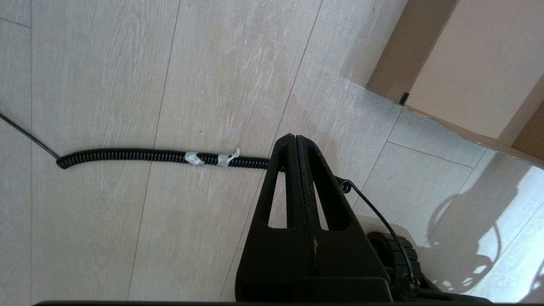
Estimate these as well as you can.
Do you think the shoebox near <469, 62> or pixel <179, 225> is closer to the camera?
[A] the shoebox near <469, 62>
[B] pixel <179, 225>
Answer: A
what is distance of pixel <324, 106> to the camera
[A] 36 inches
[B] 67 inches
[C] 19 inches
Answer: C
What is the depth value of pixel <58, 259>?
[A] 87 inches
[B] 45 inches
[C] 168 inches
[D] 23 inches
Answer: D
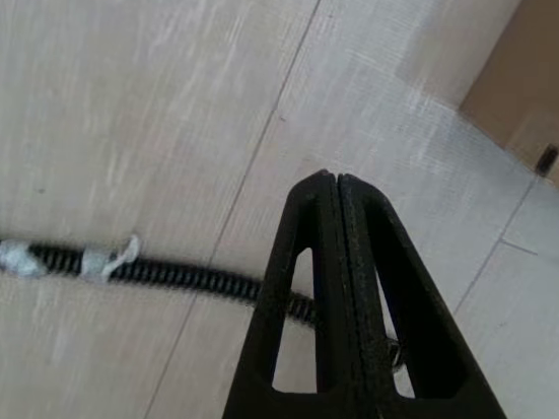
Do you think pixel <180, 78> or pixel <478, 296> is closer to the camera?
[A] pixel <478, 296>
[B] pixel <180, 78>
Answer: B
what is distance of pixel <87, 269> to the camera
[A] 55 inches
[B] 32 inches
[C] 96 inches
[D] 18 inches
Answer: D
What is the depth value of pixel <79, 109>?
[A] 34 inches
[B] 17 inches
[C] 9 inches
Answer: B
